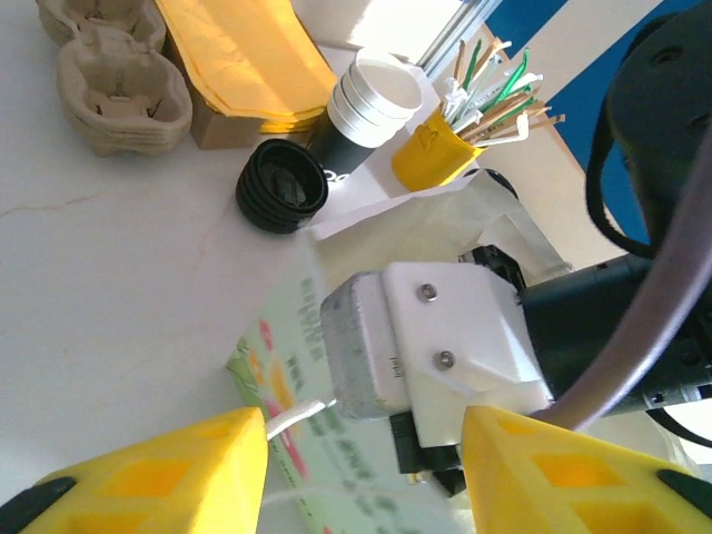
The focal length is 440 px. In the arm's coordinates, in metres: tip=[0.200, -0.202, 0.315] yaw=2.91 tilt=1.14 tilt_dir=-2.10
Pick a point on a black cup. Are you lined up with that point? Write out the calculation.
Black cup: at (283, 188)
Where the gripper would land if lowered vertically: (138, 524)
Gap right in the image ≈ 0.056 m
Gap up in the image ≈ 0.307 m
Image right, in the arm's axes = (cos(yaw), sin(yaw)) = (cos(2.91), sin(2.91)) = (-0.973, 0.230)
Image up, in the arm's axes = (-sin(yaw), cos(yaw)) = (-0.230, -0.973)
Move = gap right · image right + gap up · image up = 0.056 · (-0.973, 0.230) + 0.307 · (-0.230, -0.973) = (-0.125, -0.286) m
Target = tip + move = (0.200, -0.202) + (-0.125, -0.286) = (0.075, -0.488) m
Length of the move = √((-0.125)² + (-0.286)²) = 0.312 m
Lined up (within 0.02 m)? 0.312 ≥ 0.02, so no
